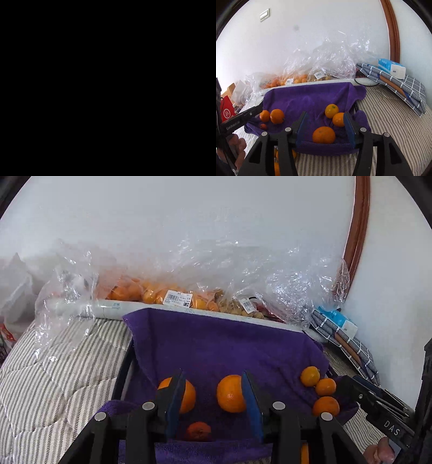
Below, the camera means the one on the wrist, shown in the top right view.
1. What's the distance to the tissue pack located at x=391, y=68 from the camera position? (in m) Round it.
It's 0.24 meters away.
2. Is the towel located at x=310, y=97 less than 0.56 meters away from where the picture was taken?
Yes.
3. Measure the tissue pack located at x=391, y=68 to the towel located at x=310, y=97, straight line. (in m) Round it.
Around 0.33 meters, point to point.
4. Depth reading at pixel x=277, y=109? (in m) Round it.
Roughly 0.20 meters from the viewpoint.
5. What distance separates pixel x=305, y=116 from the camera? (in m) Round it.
The camera is 0.10 meters from pixel x=305, y=116.
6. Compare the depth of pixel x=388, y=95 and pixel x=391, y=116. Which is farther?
That would be pixel x=388, y=95.
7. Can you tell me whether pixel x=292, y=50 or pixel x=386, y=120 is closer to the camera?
That's pixel x=386, y=120.
